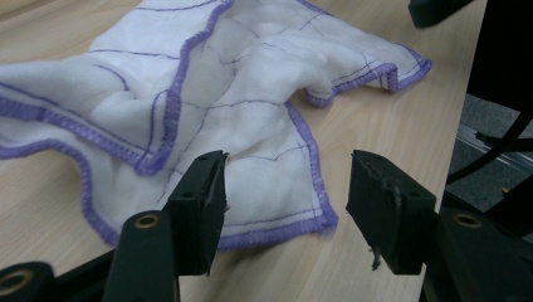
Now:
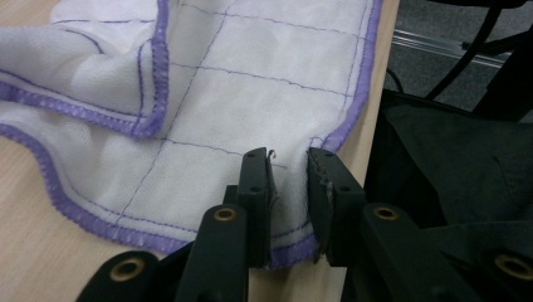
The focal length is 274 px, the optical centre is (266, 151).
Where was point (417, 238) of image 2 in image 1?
on the gripper
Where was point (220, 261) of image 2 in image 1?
on the gripper
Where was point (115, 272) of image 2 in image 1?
on the gripper
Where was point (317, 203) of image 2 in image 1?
on the gripper
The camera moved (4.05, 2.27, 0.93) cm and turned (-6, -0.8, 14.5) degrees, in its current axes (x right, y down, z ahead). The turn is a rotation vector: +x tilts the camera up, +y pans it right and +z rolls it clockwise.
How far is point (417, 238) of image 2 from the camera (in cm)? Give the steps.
Match in image 1: it moves with the camera, so can't triangulate
Estimated depth ≈ 5.9 cm
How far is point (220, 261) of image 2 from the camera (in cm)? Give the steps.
Match in image 1: it moves with the camera, so can't triangulate
Estimated depth ≈ 5.3 cm
